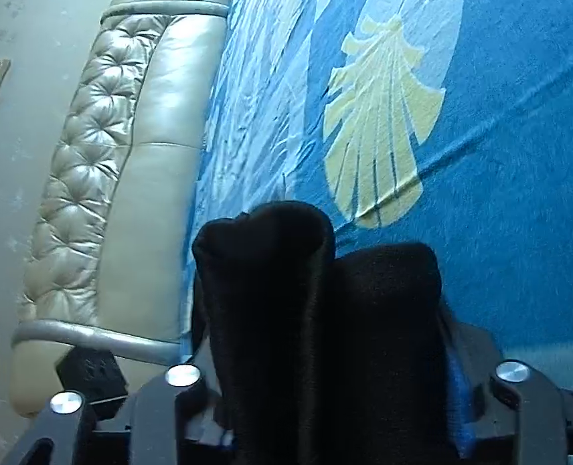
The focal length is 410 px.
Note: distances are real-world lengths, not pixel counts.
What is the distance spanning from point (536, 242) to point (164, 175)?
3.978ft

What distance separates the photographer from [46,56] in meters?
1.504

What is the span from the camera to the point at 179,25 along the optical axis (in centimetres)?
137.0

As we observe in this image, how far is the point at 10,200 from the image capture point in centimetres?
133.8

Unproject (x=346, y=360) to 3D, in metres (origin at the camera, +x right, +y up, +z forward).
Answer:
(0.013, -0.030, 0.091)

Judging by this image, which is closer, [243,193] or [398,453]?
[398,453]

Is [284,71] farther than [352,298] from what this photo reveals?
Yes

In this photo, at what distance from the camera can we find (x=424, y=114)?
0.132m

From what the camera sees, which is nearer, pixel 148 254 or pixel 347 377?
pixel 347 377

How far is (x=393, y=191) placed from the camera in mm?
147

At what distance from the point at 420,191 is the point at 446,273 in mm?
31

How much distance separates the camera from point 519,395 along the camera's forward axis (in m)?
0.064

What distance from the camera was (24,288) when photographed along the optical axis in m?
1.125

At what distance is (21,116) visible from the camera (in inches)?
55.88

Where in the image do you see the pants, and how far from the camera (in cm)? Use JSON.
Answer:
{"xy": [317, 292], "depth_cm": 9.6}

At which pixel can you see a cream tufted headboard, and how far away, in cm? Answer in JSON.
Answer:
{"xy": [122, 145], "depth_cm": 124.3}

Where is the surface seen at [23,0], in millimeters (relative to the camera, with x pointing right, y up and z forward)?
(-1413, 1105, 1532)

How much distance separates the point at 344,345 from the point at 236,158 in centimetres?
51.4
